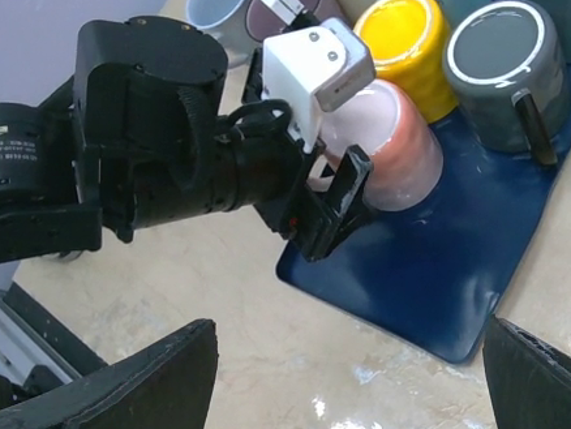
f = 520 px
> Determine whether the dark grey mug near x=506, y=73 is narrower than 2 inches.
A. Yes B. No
B. No
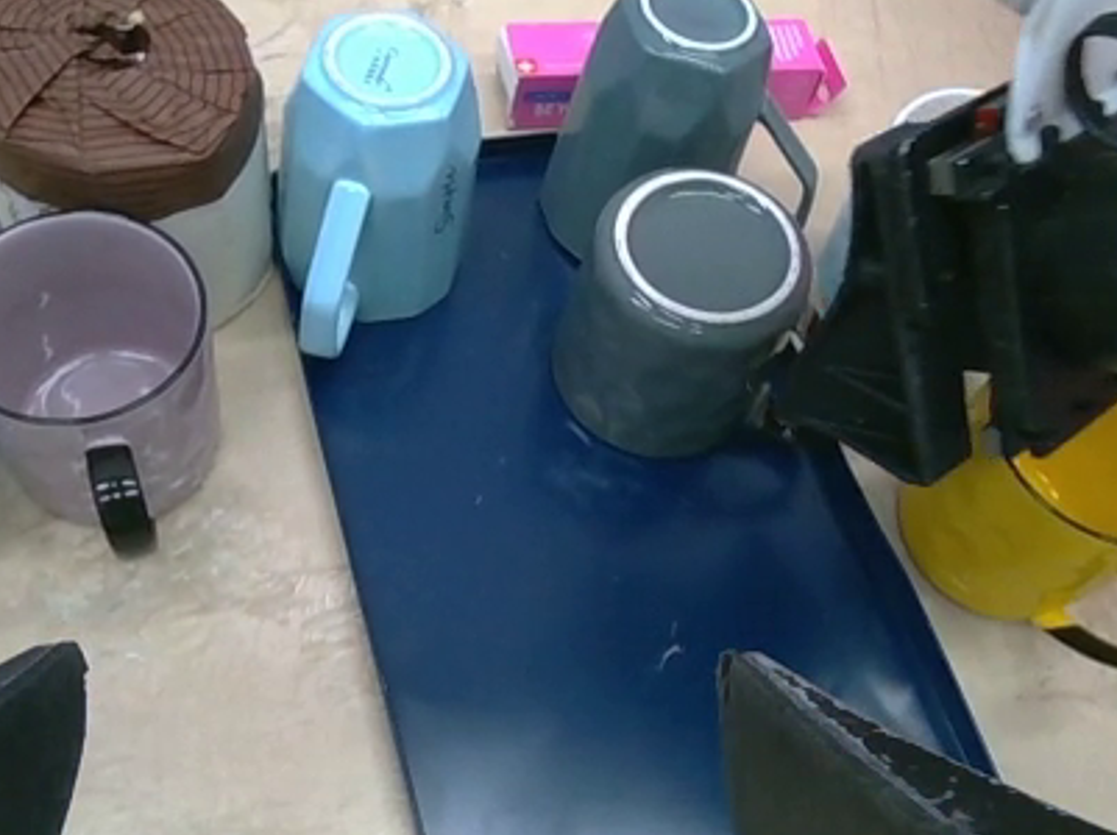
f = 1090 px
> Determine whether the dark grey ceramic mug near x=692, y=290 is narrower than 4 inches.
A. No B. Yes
B. Yes
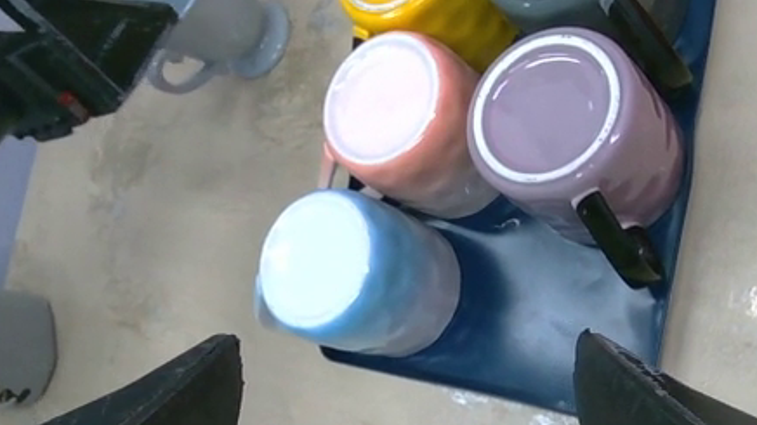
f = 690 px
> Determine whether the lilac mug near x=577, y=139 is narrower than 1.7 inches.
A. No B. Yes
A. No
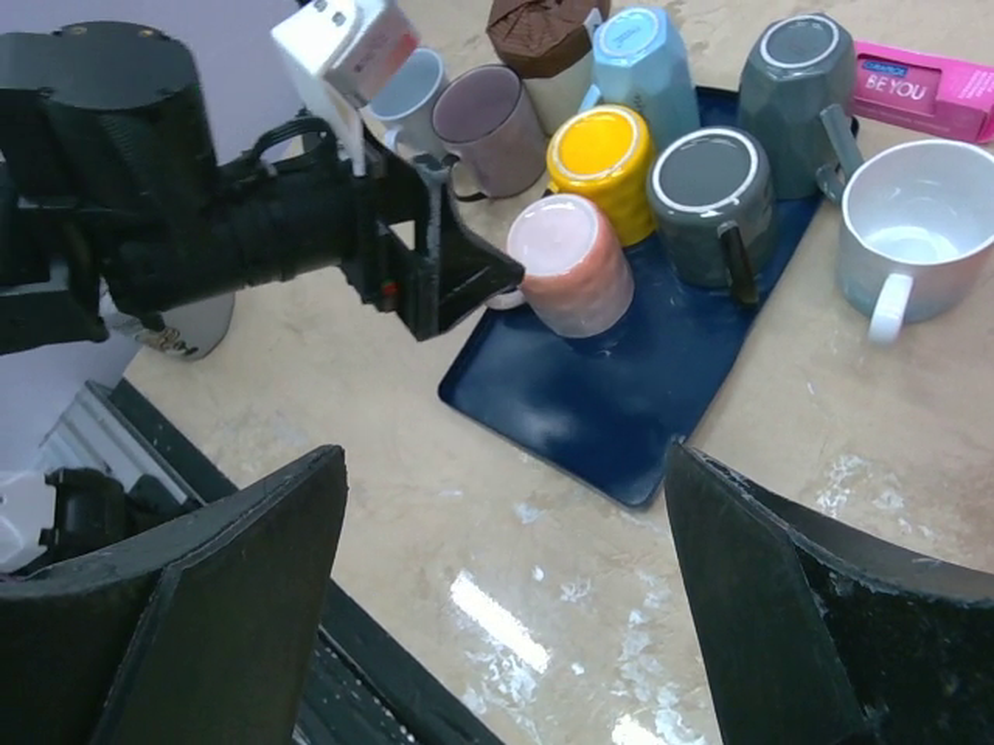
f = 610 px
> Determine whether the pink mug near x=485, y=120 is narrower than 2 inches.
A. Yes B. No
B. No
